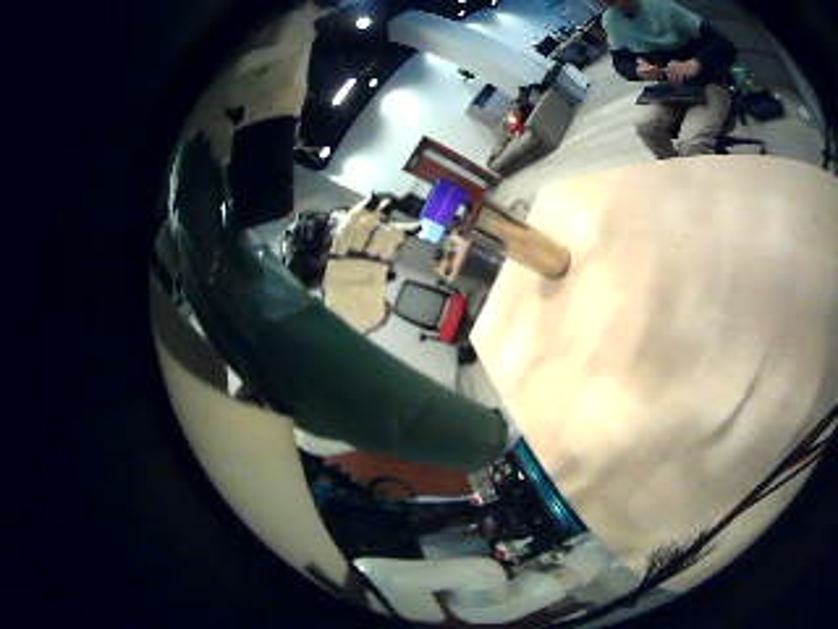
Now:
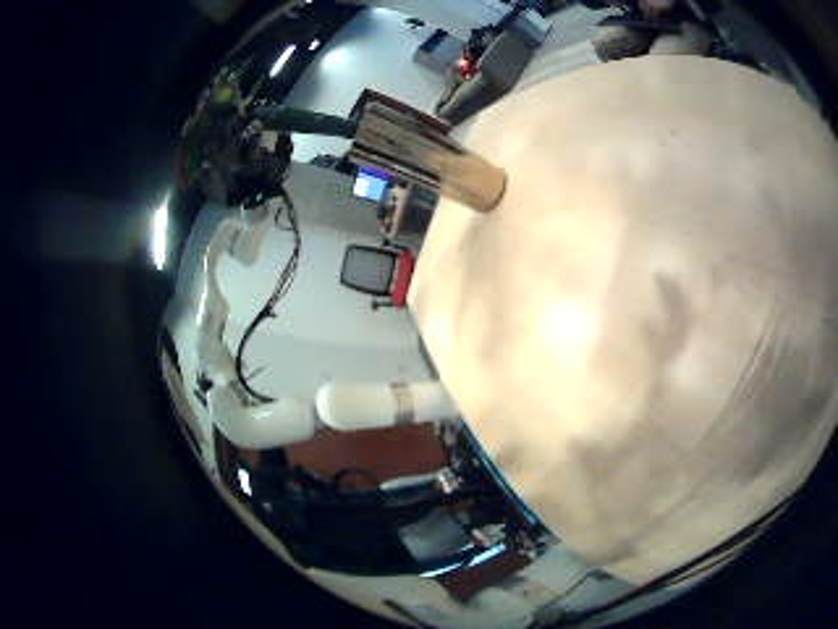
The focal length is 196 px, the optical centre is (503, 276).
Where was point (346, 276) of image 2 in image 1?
[400, 308]
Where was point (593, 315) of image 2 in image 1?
[627, 360]
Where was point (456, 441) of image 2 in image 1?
[505, 460]
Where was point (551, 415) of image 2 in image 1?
[596, 426]
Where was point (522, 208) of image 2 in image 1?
[582, 284]
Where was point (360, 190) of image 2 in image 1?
[419, 232]
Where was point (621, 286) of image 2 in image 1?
[645, 343]
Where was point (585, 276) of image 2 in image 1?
[624, 336]
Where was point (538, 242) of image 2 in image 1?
[593, 310]
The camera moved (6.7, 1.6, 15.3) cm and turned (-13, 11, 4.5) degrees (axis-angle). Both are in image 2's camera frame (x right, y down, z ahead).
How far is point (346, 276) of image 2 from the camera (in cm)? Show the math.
Same point in image 1: (400, 308)
Lens distortion: too large to triangulate
Depth ≈ 154.1 cm
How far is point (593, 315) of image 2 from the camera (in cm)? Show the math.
Same point in image 1: (627, 360)
Lens distortion: too large to triangulate
Depth ≈ 20.3 cm
